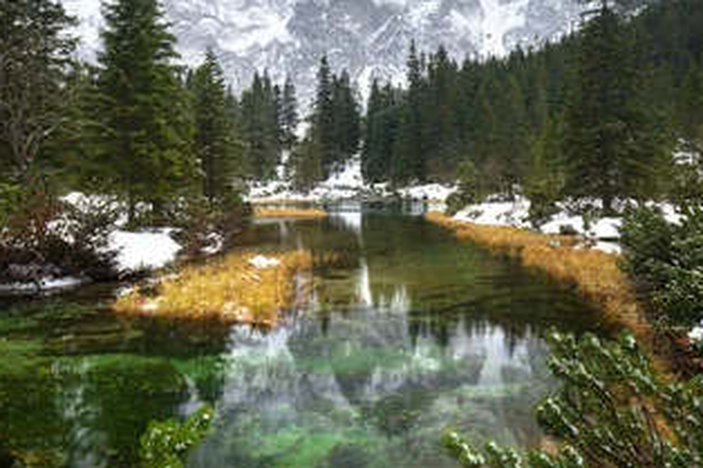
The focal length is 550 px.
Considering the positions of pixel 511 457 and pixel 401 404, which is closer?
pixel 511 457

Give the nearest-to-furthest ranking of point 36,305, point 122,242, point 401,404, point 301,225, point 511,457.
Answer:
point 511,457
point 401,404
point 36,305
point 122,242
point 301,225

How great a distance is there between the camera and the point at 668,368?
10164mm

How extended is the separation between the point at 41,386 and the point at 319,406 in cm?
490

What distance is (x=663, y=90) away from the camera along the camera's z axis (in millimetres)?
67840

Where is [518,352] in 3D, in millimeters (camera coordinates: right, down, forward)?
(3496, 2497, 12321)

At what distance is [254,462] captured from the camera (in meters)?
7.56

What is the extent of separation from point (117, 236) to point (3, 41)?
8.77 metres

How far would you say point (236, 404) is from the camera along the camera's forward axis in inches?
369

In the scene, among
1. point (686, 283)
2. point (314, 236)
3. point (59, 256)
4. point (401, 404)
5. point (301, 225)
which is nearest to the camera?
point (401, 404)

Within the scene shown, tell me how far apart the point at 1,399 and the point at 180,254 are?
1474cm

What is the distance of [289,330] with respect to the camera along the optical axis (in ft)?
45.5

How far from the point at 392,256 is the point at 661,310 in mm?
14113

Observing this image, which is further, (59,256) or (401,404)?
(59,256)

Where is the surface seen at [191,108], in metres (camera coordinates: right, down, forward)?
(-11.70, -9.11, 38.03)

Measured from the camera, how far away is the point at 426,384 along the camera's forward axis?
10.6m

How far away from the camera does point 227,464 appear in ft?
24.5

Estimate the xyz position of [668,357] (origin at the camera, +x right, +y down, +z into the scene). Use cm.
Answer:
(581, 224, 1093)

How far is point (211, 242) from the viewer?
27.1 m

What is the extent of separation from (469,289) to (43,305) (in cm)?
1300

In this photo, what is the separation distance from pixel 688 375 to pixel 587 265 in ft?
35.7

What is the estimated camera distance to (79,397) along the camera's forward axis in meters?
9.03

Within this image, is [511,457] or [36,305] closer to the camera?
[511,457]
